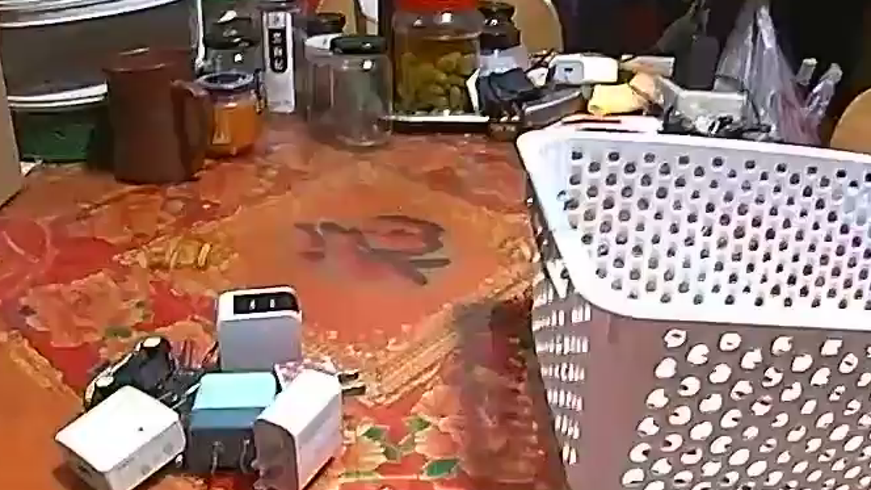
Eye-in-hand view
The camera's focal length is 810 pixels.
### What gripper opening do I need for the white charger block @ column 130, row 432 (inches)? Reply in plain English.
2.2 inches or so.

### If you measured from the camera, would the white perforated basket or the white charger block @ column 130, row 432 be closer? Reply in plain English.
The white perforated basket is closest.

